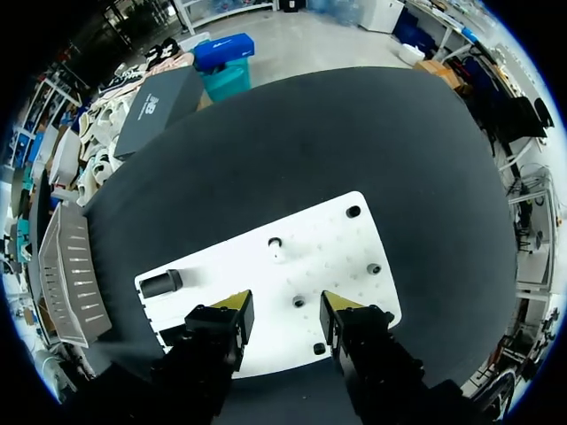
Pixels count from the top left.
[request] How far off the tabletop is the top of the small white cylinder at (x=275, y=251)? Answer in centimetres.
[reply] 2.5 cm
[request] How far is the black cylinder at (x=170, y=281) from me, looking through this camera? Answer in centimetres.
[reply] 15.4 cm
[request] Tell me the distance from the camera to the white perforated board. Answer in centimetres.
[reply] 17.5 cm
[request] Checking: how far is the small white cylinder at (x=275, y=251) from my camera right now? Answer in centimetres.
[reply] 17.5 cm
